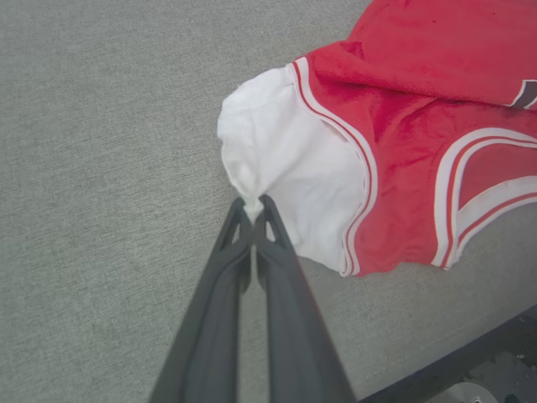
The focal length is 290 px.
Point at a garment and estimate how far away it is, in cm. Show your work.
Location: (447, 119)
Edges: (361, 16), (498, 215)
Size in the image = √((498 − 361)² + (215 − 16)²) = 242 px
Real size ≈ 20.6 cm
Depth = focal length × real size / size in the image = 290 × 20.6 / 242 = 24.7 cm
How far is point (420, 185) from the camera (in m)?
0.207
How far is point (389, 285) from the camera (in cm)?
20.1
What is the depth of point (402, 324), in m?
0.199
